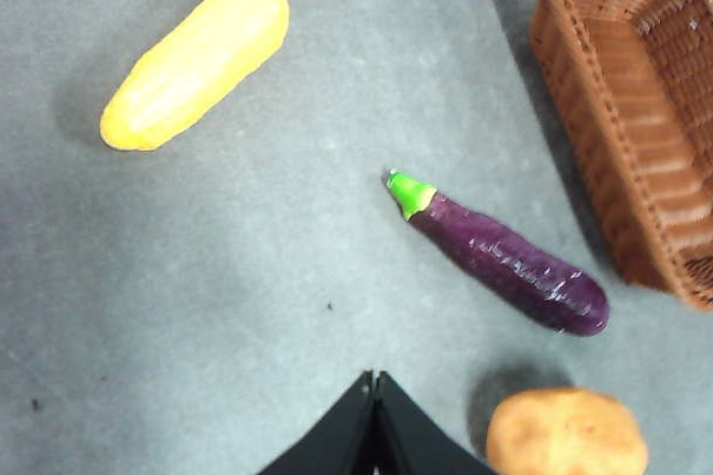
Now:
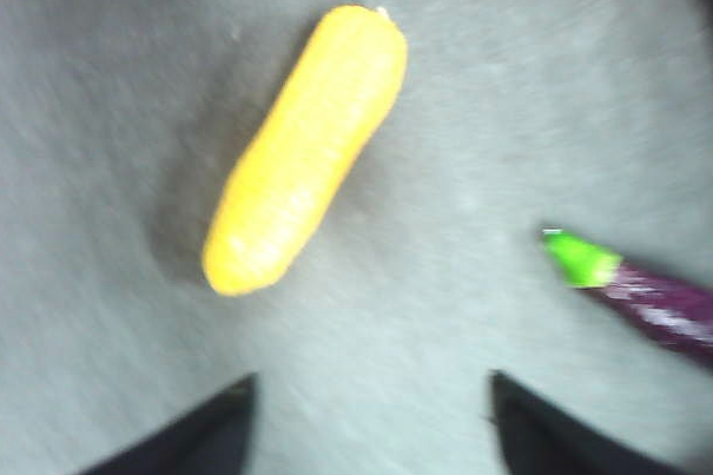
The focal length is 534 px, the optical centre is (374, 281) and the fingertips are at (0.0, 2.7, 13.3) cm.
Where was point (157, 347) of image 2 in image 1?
[42, 187]
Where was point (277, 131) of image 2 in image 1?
[182, 31]
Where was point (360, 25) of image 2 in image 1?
out of view
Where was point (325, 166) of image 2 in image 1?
[218, 63]
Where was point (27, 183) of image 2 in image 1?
out of view
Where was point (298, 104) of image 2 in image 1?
[202, 17]
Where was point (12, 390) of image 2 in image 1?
out of view
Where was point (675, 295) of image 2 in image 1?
[477, 220]
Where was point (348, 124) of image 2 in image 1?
[241, 39]
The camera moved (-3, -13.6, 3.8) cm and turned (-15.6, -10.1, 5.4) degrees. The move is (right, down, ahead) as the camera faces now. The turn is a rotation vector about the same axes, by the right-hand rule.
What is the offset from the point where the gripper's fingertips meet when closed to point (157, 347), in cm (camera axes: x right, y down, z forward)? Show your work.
Same point in image 1: (42, 187)
Lens distortion: small
Without the rotation = (42, 187) rotated by (15.6, 10.1, -5.4) degrees = (128, 70)
Parallax in y = 70 − 347 = -277 px
Pixels from centre = 70 − 281 = -211 px
Depth = (focal length × move down − pixels from centre × move ahead) ÷ parallax = (534 × (-13.6) − (-211) × 3.8) ÷ (-277) = (-7262.4 − (-801.8)) ÷ (-277) = -6460.6 ÷ (-277) = 23.3 cm
Right of the camera = (x − centre x) × depth ÷ focal length = (157 − 374) × 23.3 ÷ 534 = -9.5 cm
Down from the camera = (y − centre y) × depth ÷ focal length = (347 − 281) × 23.3 ÷ 534 = 2.9 cm
Offset = (right, down, depth) − fingertips = (-9.5, 2.9, 23.3) − (0.0, 2.7, 13.3) = (-9.5, 0.2, 10.0) cm
If I closed now, would that point be between the fingertips? no
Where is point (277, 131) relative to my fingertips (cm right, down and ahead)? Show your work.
Same point in image 1: (182, 31)
Lens distortion: small
Without the rotation = (182, 31) rotated by (15.6, 10.1, -5.4) degrees = (227, -137)
Parallax in y = -137 − 131 = -268 px
Pixels from centre = -137 − 281 = -418 px
Depth = (focal length × move down − pixels from centre × move ahead) ÷ parallax = (534 × (-13.6) − (-418) × 3.8) ÷ (-268) = (-7262.4 − (-1588.4)) ÷ (-268) = -5674 ÷ (-268) = 21.2 cm
Right of the camera = (x − centre x) × depth ÷ focal length = (277 − 374) × 21.2 ÷ 534 = -3.9 cm
Down from the camera = (y − centre y) × depth ÷ focal length = (131 − 281) × 21.2 ÷ 534 = -6.0 cm
Offset = (right, down, depth) − fingertips = (-3.9, -6.0, 21.2) − (0.0, 2.7, 13.3) = (-3.9, -8.7, 7.9) cm
If I closed now, would that point be between the fingertips? no
